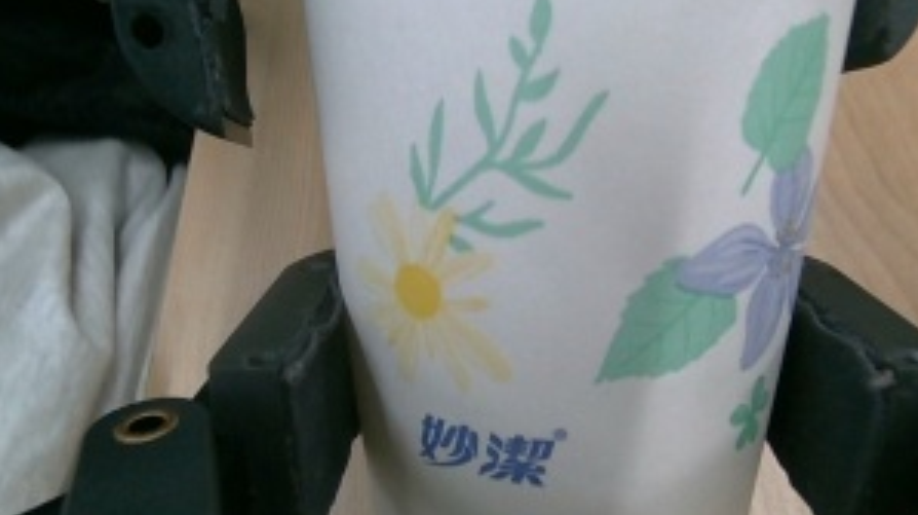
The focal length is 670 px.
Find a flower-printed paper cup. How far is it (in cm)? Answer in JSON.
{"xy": [577, 41], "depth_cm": 5.5}
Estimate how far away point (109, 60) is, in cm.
29.3
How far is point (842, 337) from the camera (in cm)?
7.4
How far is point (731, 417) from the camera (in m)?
0.075
